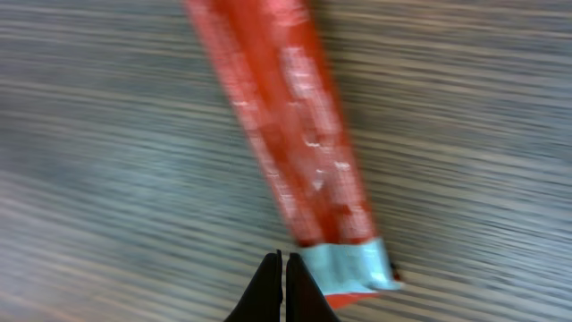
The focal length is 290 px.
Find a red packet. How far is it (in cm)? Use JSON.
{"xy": [295, 134], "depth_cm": 8.4}
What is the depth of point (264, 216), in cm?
10.5
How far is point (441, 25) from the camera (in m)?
0.069
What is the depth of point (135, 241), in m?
0.128
